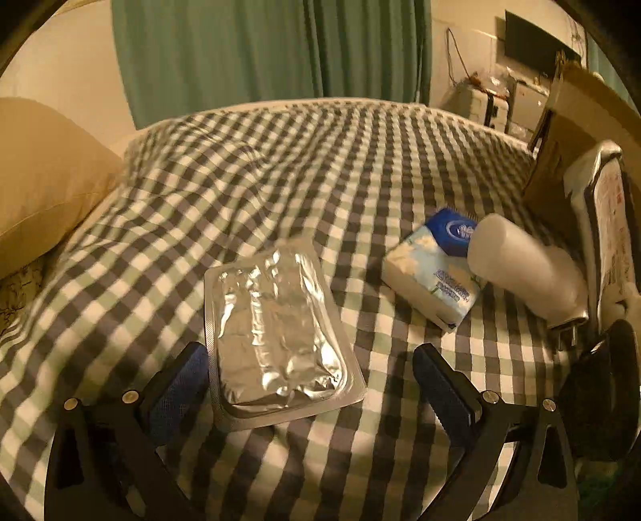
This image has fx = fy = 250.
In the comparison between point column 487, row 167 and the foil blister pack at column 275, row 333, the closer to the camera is the foil blister pack at column 275, row 333.
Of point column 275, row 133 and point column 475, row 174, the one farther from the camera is point column 275, row 133.
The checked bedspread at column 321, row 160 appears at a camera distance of 221 mm.
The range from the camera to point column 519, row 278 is 89 mm.
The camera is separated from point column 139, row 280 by 105 mm.
